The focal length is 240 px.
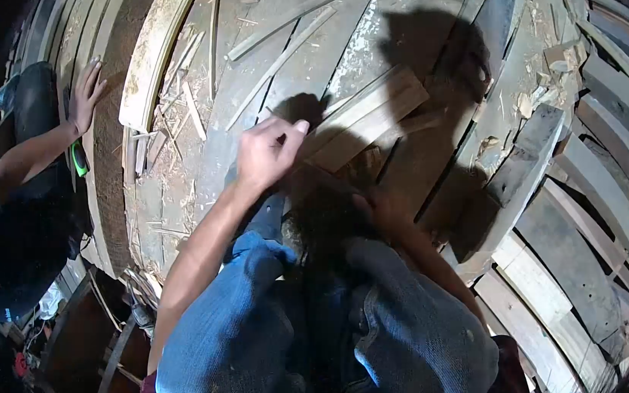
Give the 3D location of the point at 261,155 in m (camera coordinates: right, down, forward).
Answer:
(-0.071, -0.055, 0.303)

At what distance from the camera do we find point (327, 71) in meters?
0.408

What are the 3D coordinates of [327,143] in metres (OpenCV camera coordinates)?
(0.023, -0.096, 0.419)

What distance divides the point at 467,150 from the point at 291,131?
41.9 cm

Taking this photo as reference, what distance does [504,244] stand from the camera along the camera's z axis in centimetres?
52.4

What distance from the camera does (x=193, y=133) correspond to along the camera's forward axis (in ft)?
1.542

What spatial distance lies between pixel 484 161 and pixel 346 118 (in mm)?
355

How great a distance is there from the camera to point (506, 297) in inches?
20.05

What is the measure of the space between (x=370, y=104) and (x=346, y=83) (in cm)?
7.5

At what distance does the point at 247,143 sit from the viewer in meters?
0.300

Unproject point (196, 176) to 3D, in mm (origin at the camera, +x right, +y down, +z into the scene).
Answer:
(-285, -51, 517)

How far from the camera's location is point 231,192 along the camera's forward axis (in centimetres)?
31.3

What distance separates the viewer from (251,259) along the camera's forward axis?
266 millimetres

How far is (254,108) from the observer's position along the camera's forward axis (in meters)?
0.441

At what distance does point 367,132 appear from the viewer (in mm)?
407
